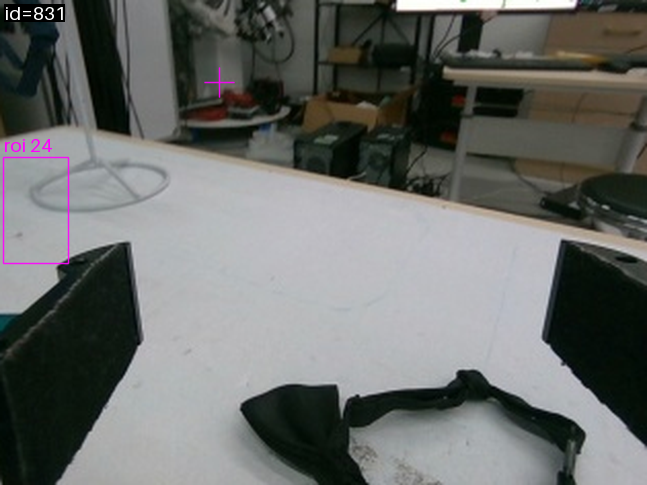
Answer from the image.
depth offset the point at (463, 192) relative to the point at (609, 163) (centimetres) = 48
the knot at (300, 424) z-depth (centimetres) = 19
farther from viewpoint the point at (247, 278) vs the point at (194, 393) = point at (247, 278)
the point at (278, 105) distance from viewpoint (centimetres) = 320
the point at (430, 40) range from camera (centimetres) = 292
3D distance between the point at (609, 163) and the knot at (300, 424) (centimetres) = 192
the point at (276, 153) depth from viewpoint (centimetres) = 275
